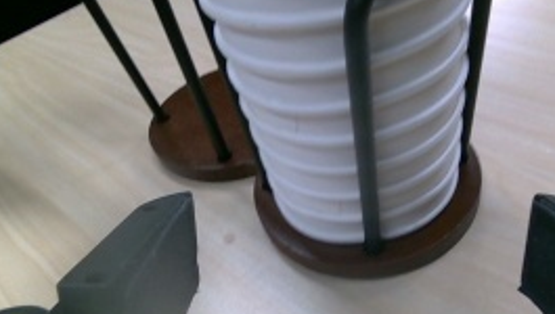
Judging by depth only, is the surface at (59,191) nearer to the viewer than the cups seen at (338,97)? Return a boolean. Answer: false
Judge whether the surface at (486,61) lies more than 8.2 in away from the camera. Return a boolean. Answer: true
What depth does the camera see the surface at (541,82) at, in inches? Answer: 10.0 in
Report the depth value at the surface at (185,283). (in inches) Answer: 3.7 in
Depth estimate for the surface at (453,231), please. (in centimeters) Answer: 17.9 cm
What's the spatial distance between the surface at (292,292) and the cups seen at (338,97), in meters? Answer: 0.092 m
